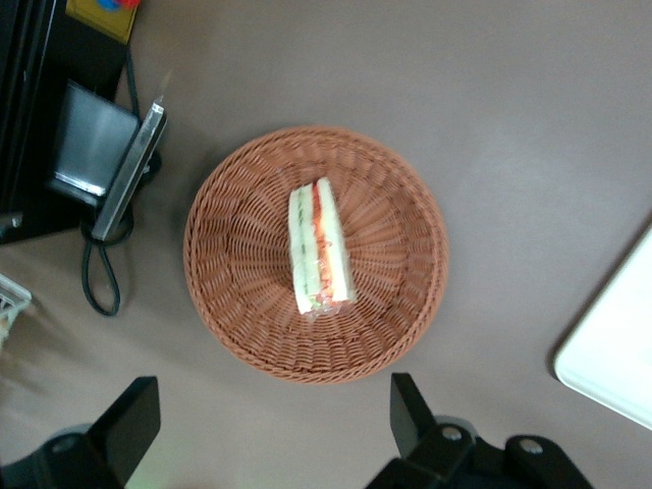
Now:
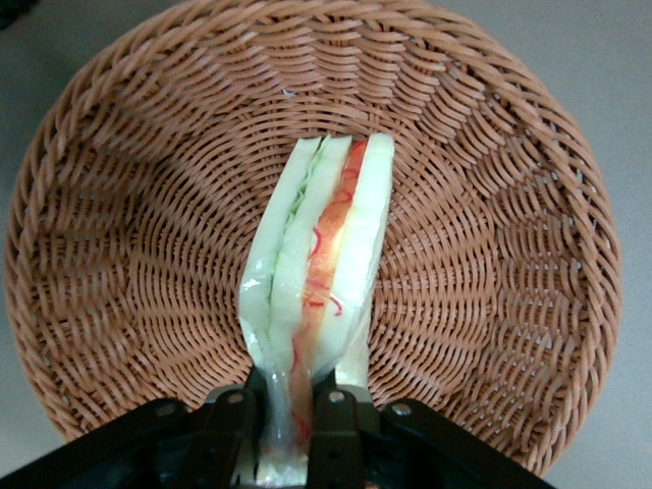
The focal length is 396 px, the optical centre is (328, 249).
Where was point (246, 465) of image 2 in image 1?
on the gripper
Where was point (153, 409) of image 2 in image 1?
on the gripper
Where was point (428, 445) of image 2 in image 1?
on the gripper
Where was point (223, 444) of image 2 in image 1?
on the gripper
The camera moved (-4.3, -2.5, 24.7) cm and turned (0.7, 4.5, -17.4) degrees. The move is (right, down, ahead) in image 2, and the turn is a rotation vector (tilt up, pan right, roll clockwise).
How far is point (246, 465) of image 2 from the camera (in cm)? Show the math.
Same point in image 1: it moves with the camera, so can't triangulate
Depth ≈ 10.5 cm
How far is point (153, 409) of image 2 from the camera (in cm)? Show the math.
Same point in image 1: it moves with the camera, so can't triangulate
Depth ≈ 10.9 cm
